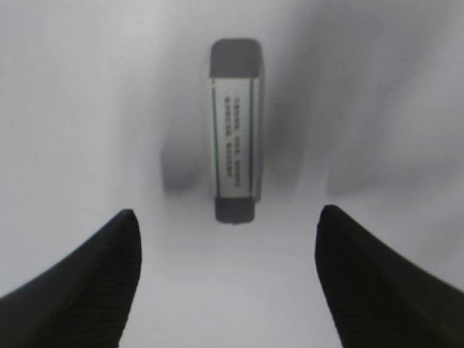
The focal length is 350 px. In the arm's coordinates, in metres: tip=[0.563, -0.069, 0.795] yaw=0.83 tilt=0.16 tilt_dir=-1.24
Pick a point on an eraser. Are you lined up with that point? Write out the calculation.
Eraser: at (235, 68)
Going straight down, the gripper lands at: (232, 208)
Offset right in the picture ~ 0.001 m
Offset up in the picture ~ 0.051 m
Picture right, in the arm's axes = (cos(yaw), sin(yaw)) = (cos(0.83), sin(0.83)) = (0.675, 0.738)
Picture up, in the arm's axes = (-sin(yaw), cos(yaw)) = (-0.738, 0.675)
Move = offset right * picture right + offset up * picture up = 0.001 * (0.675, 0.738) + 0.051 * (-0.738, 0.675) = (-0.037, 0.035) m
Target = tip + move = (0.563, -0.069) + (-0.037, 0.035) = (0.526, -0.034) m
Distance to move = sqrt((-0.037)**2 + 0.035**2) = 0.051 m
Lined up (within 0.02 m)? 0.051 >= 0.02, so no
